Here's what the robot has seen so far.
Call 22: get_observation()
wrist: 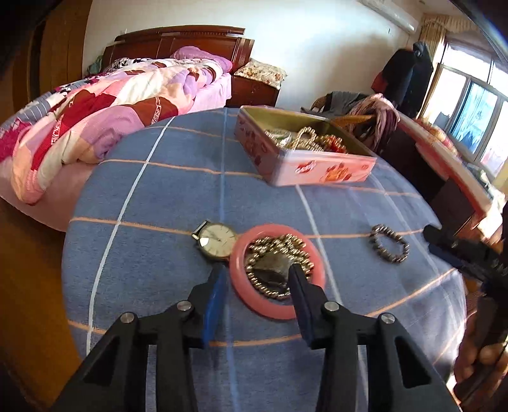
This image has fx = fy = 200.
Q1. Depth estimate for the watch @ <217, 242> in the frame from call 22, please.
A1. 14.5 centimetres

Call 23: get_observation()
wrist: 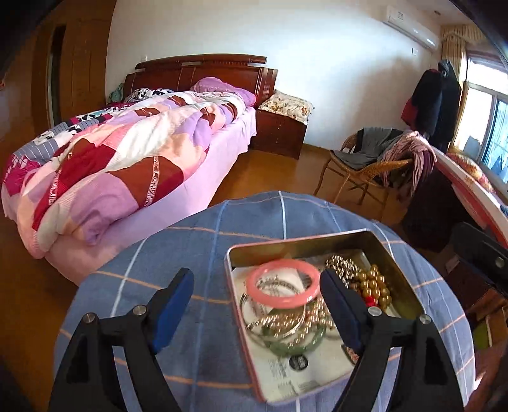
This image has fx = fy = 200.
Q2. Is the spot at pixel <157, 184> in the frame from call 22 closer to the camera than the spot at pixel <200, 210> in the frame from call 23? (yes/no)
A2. yes

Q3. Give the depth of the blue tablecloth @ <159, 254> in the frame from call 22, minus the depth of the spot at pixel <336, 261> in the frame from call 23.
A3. -9.0 centimetres

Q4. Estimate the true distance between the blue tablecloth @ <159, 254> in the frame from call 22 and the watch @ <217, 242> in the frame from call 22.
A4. 4.6 centimetres

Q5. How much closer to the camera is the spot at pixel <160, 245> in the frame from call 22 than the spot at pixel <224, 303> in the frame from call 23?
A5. 5.0 centimetres

